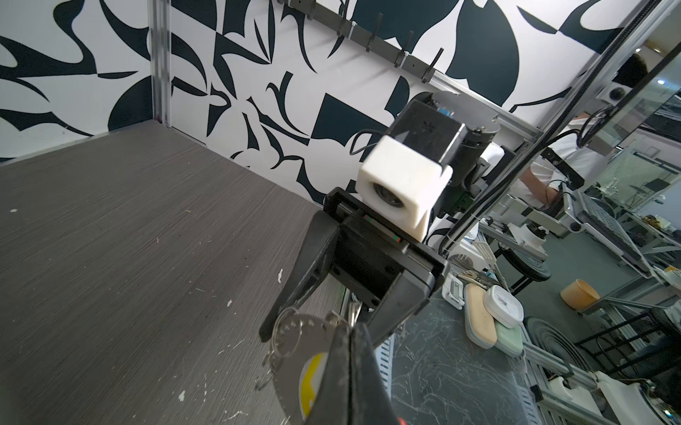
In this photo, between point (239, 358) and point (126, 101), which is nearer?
point (239, 358)

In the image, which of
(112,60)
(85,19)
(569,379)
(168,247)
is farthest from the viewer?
(569,379)

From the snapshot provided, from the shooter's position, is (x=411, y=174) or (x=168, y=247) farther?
(x=168, y=247)

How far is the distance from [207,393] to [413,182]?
42.9 cm

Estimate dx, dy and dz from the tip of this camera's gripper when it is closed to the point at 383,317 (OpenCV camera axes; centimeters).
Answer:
(2.0, 1.0, 4.2)

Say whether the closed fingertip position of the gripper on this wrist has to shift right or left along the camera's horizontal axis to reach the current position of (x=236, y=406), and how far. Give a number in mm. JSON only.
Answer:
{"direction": "left", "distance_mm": 163}

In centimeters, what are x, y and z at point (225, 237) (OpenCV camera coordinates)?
(-28.2, 7.2, 54.0)

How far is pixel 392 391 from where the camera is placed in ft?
1.456

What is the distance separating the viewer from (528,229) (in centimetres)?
116.3

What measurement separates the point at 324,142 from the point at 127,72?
21.56 inches

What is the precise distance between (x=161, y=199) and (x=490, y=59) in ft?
2.683

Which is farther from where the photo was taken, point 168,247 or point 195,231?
point 195,231

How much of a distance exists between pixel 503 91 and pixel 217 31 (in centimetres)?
75.5

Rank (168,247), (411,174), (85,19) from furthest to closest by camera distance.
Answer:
(85,19)
(168,247)
(411,174)

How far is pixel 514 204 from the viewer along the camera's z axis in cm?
69.2

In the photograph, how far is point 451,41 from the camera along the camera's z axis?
1.813ft

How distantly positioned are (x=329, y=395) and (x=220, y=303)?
1.502 ft

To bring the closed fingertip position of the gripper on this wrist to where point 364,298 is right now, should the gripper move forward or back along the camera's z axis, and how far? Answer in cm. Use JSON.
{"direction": "forward", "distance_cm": 9.8}

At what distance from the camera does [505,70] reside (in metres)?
0.561

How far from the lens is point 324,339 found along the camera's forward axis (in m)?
0.107

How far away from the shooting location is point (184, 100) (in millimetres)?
751

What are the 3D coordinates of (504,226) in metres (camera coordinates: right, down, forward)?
(0.798, 0.112, 1.224)

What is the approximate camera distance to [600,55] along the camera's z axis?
1.694 feet

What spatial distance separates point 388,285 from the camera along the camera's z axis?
17.0 centimetres

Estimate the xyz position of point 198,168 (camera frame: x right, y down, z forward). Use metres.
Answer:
(-0.421, -0.091, 0.663)

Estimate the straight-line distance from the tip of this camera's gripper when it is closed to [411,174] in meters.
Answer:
0.067

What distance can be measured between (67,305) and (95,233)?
5.28 inches
